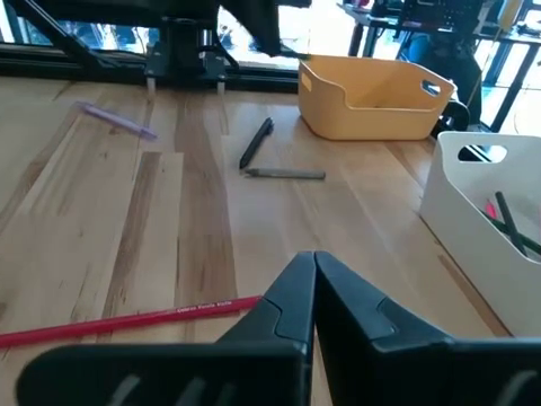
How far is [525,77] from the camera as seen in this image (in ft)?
8.70

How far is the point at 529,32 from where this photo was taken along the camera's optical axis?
2.40 m

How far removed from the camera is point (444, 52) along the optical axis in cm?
266.2

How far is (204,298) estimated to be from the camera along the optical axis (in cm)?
25.2

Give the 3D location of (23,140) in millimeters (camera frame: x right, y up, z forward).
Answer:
(-264, 67, 396)

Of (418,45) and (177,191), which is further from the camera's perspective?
(418,45)

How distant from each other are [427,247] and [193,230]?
0.678 ft

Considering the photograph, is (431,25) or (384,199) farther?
(431,25)

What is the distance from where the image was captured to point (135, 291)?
9.86 inches

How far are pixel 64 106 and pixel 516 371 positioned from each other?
545mm

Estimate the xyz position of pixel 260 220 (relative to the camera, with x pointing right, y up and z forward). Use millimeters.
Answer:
(-8, -16, 329)

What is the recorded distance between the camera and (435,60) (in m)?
2.73

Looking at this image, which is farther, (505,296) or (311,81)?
(311,81)

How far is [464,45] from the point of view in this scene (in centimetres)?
251.5

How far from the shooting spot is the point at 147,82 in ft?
1.83

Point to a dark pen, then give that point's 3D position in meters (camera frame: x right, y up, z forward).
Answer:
(257, 143), at (-0.015, 0.071, 0.442)

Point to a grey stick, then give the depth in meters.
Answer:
(284,175), 0.393 meters

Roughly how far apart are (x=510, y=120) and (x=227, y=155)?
3591mm

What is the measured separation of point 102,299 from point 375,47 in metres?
3.44
